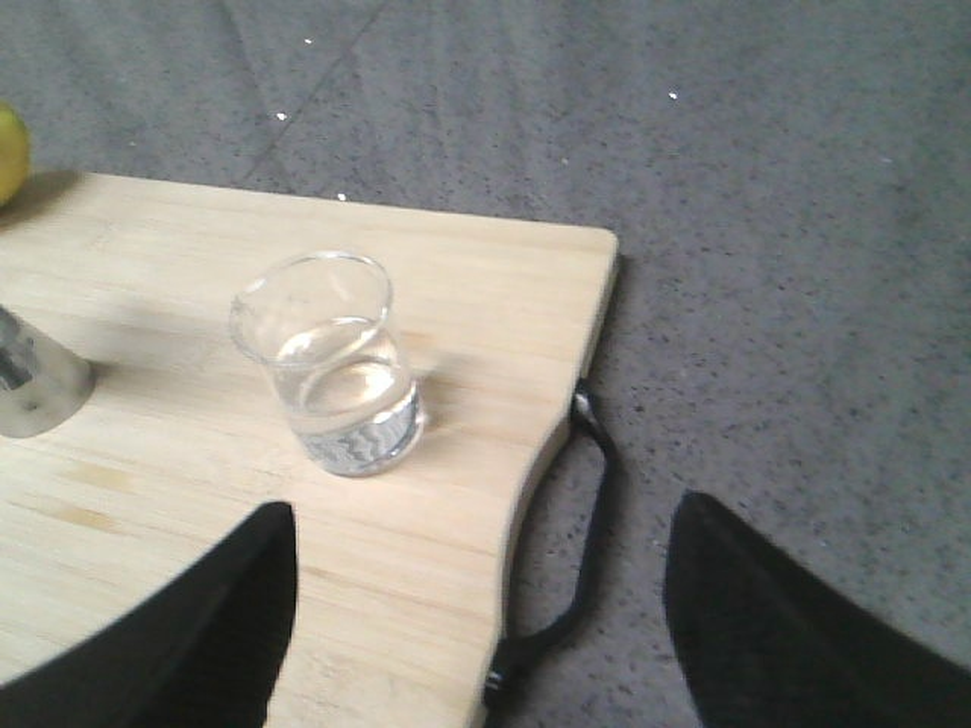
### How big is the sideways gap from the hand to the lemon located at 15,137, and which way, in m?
left by 0.230 metres

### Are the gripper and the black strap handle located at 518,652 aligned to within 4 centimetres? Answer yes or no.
no

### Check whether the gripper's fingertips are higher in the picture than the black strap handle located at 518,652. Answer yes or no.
yes

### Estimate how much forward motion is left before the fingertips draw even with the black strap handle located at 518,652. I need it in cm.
about 6.2 centimetres

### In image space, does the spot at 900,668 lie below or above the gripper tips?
below

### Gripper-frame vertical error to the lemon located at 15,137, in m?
up by 0.039 metres

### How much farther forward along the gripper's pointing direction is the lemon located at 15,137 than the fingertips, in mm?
about 286 millimetres

